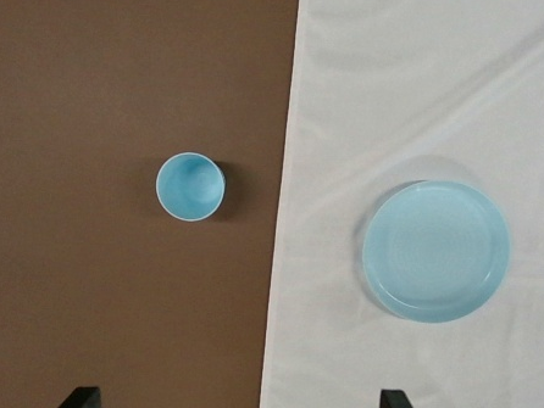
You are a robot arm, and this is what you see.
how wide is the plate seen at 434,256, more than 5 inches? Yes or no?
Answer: Yes.
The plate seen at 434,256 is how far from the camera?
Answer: 24.0 inches.
